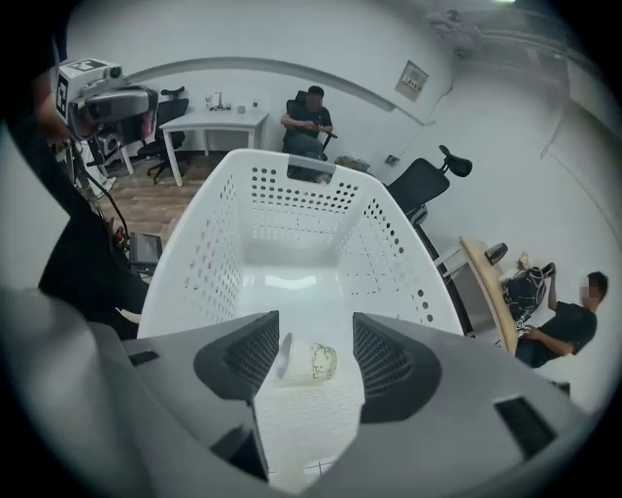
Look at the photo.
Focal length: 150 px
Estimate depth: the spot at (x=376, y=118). Roughly 71.6 inches.
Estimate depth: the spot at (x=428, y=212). Roughly 79.8 inches.
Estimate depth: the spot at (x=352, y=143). Roughly 86.2 inches.
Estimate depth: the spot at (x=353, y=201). Roughly 11.4 inches.
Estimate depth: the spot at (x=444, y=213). Roughly 69.0 inches.
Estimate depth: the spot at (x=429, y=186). Roughly 33.2 inches.
